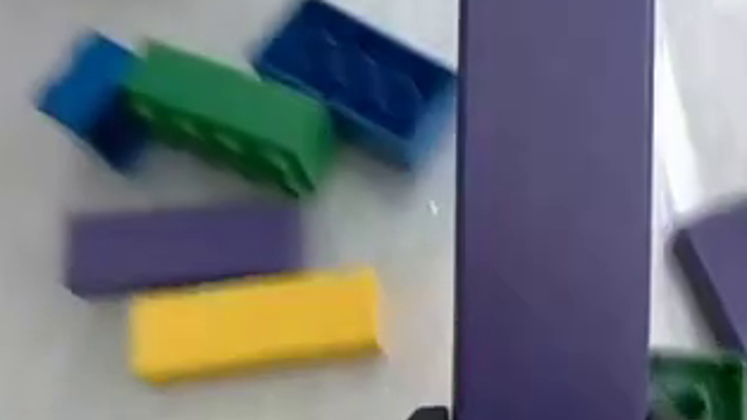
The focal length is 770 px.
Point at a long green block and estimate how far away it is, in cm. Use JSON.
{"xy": [239, 120], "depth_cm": 23.6}
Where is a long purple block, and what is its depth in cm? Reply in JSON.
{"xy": [557, 13], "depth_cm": 9.5}
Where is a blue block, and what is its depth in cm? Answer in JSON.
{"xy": [383, 87], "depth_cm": 25.1}
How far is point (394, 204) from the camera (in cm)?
26.1
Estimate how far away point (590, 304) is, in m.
0.096
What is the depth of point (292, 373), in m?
0.247
